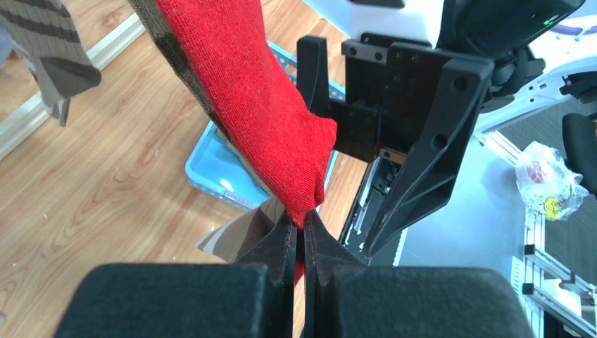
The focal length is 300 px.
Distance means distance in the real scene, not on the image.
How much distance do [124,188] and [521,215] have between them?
0.979 m

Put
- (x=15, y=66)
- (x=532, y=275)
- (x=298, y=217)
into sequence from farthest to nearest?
(x=532, y=275) → (x=15, y=66) → (x=298, y=217)

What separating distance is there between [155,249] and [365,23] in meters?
0.414

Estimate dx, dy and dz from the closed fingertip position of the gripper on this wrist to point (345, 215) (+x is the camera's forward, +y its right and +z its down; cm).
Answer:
(45.5, 8.3, 6.7)

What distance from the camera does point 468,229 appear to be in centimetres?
74.3

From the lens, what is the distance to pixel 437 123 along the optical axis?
170mm

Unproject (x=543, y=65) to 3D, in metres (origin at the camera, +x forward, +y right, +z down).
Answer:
(0.289, 0.230, -0.102)

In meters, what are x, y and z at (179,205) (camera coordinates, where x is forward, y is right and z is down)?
(0.477, -0.196, 0.052)

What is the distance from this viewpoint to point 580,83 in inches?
15.93

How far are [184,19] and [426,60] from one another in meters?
0.141

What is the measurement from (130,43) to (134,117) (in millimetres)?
142

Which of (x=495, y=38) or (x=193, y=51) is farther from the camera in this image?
(x=495, y=38)

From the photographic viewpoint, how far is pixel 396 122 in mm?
219

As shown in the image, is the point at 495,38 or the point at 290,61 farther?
the point at 290,61

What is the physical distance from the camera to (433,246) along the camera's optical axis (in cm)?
67.6

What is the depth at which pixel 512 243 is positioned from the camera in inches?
31.46

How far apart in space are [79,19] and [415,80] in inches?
22.79

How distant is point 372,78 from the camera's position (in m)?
0.221

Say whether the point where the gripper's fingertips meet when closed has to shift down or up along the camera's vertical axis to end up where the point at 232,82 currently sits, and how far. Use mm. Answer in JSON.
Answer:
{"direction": "up", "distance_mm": 49}

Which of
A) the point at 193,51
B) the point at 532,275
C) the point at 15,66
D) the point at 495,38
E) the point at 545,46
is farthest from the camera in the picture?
the point at 532,275

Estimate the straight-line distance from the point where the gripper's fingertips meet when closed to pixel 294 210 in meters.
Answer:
0.028

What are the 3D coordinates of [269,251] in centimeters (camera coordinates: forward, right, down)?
(8.8, -1.0, 2.3)

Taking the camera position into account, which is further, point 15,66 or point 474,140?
point 474,140

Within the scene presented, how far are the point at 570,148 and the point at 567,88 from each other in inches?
71.29

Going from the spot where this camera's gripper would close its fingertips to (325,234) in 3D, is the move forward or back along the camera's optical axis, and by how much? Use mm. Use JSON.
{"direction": "back", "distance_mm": 47}

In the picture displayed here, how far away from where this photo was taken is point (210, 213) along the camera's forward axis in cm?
49.5

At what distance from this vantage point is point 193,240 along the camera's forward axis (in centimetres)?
47.1
